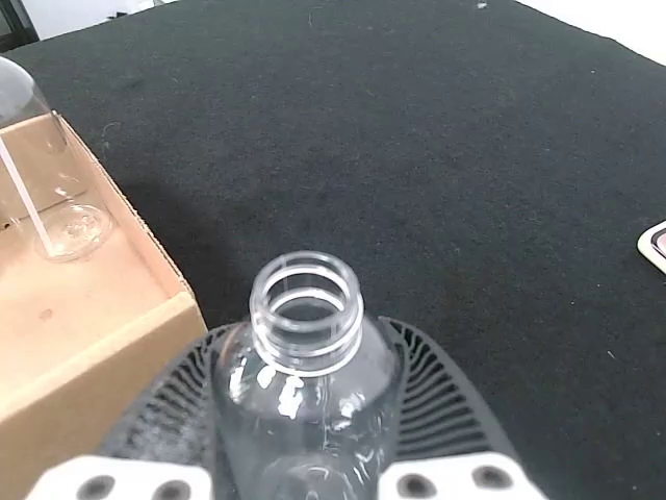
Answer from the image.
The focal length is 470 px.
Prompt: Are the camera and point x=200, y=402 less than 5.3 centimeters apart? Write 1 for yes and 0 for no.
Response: 0

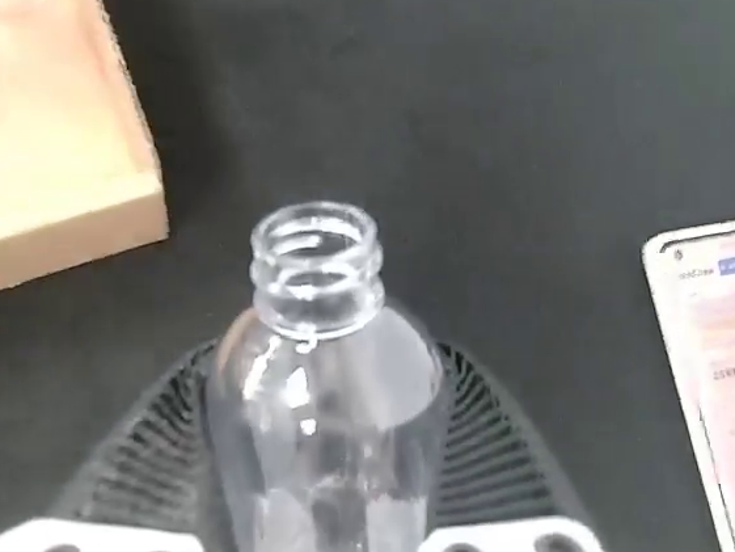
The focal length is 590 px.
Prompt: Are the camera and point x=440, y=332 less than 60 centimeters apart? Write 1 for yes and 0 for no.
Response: 1

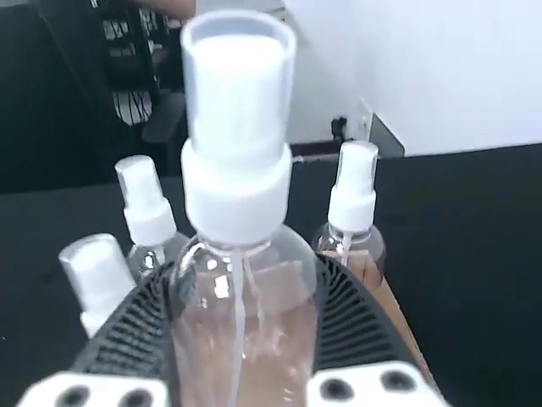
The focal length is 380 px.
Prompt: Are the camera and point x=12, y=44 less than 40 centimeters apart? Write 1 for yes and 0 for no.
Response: 0

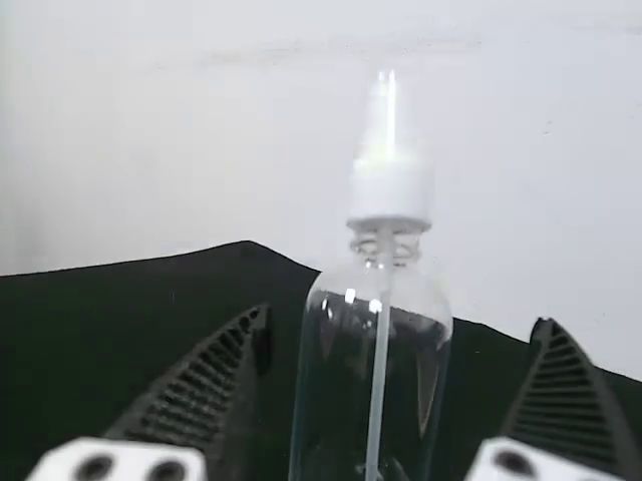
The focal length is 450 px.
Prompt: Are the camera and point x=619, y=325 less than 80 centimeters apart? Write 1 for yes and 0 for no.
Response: 1

